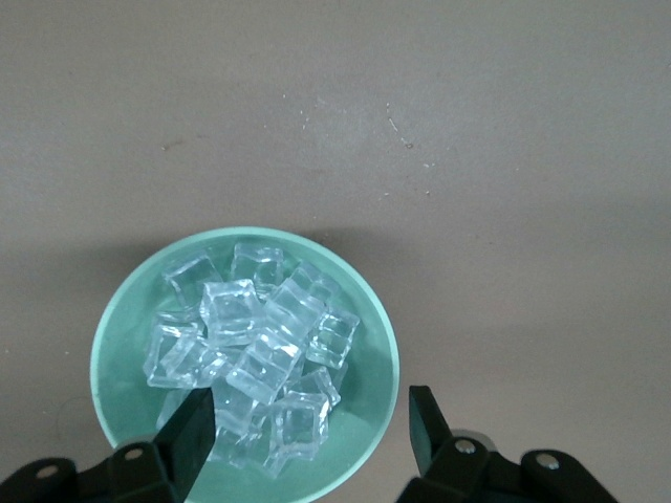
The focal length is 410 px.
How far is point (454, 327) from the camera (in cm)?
24.0
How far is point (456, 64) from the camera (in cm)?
21.9
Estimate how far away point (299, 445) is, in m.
0.191
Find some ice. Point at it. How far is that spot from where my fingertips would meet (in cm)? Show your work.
Where the fingertips would meet: at (311, 400), depth: about 16.4 cm
Ice: at (259, 264), depth: about 18.8 cm
Ahead = object depth - fingertip depth = 18.8 - 16.4 = 2.4 cm
Right of the fingertips: about -2.5 cm
Down from the fingertips: about -5.4 cm
Total distance = sqrt(ahead^2 + right^2 + down^2) = sqrt(2.4^2 + (-2.5)^2 + (-5.4)^2) = 6.4 cm
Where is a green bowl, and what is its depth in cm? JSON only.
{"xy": [127, 403], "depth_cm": 18.3}
